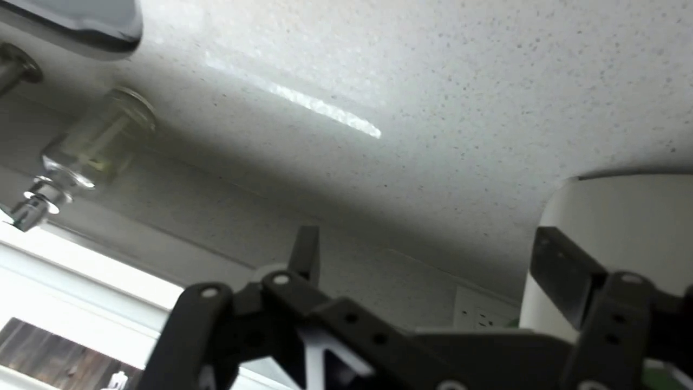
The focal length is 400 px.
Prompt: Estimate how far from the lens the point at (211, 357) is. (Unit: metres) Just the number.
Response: 0.088

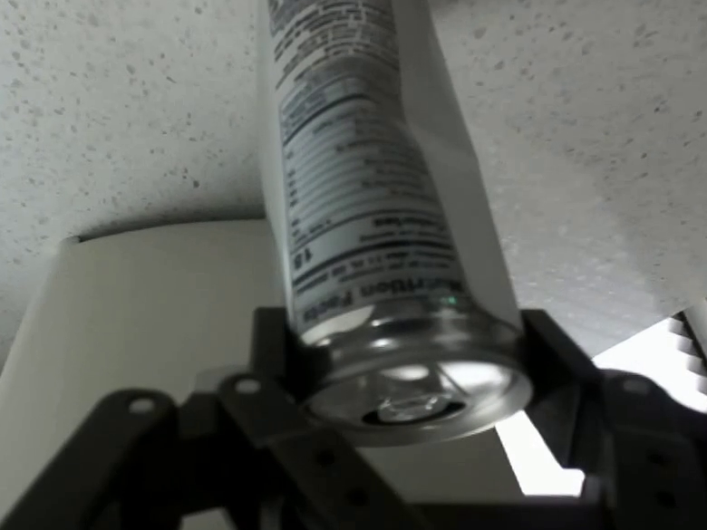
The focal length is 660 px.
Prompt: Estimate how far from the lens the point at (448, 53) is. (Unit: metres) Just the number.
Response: 0.275

